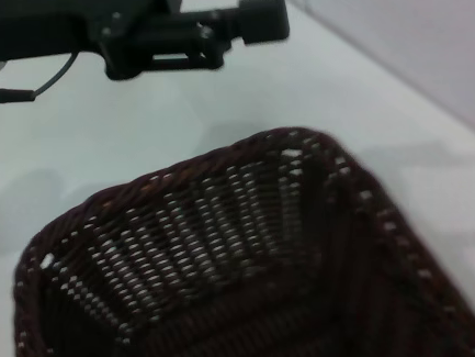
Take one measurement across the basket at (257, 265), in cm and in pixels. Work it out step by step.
Physical span ≈ 29.7 cm
Edge pixels: (18, 268), (439, 268)
Span in the image = 439 - 18 = 421 px
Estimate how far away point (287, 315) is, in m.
0.563
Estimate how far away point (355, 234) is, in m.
0.490
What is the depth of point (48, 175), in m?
0.761
